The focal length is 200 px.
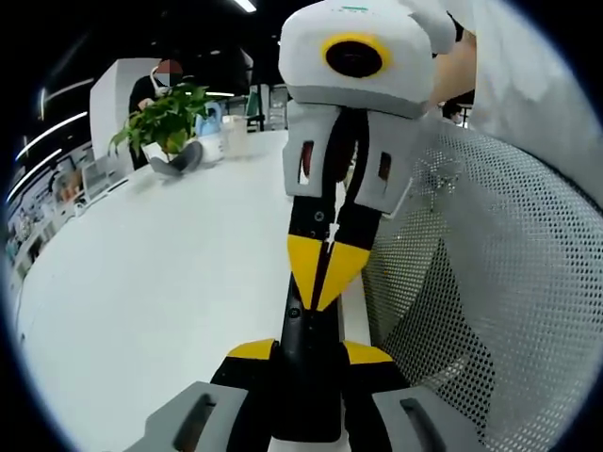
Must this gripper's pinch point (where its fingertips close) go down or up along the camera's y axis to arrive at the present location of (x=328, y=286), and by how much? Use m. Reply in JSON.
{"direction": "up", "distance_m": 0.026}

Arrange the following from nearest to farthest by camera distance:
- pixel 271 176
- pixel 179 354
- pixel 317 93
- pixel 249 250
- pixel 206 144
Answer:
pixel 317 93 → pixel 179 354 → pixel 249 250 → pixel 271 176 → pixel 206 144

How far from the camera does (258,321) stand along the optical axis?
0.14m

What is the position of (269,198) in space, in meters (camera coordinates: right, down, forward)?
(-0.068, -0.074, 0.312)

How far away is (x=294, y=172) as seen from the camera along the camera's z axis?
10.6cm

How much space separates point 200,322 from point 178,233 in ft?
0.53

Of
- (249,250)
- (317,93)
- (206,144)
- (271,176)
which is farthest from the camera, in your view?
(206,144)

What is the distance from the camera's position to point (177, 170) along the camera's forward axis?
43.2 cm

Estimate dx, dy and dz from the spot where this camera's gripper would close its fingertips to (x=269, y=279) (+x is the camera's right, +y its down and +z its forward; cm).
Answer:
(-3.5, -1.8, 5.2)

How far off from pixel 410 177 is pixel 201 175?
511mm

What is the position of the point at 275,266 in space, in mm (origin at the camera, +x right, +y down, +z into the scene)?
(-35, 22, 190)

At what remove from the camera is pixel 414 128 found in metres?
0.09

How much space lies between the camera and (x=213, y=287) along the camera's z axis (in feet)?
0.54

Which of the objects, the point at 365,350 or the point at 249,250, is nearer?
the point at 365,350

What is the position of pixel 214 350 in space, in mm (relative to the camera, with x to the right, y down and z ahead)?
(-71, 78, 117)

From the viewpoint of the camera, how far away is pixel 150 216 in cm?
28.2

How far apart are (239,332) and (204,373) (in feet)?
0.14

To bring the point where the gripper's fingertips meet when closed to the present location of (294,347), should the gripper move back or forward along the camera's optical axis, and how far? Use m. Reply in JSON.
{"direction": "back", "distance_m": 0.024}

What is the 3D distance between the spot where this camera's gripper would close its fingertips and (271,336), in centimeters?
3.2

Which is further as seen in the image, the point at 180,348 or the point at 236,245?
the point at 236,245

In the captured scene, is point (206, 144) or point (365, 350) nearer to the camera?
point (365, 350)

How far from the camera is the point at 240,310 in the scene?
14.8 cm

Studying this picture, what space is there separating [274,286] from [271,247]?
56 millimetres

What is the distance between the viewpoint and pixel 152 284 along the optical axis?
0.16 metres

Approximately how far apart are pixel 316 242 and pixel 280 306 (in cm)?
7.3

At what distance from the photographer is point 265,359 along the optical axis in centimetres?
8.1

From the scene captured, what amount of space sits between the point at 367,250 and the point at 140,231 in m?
0.35
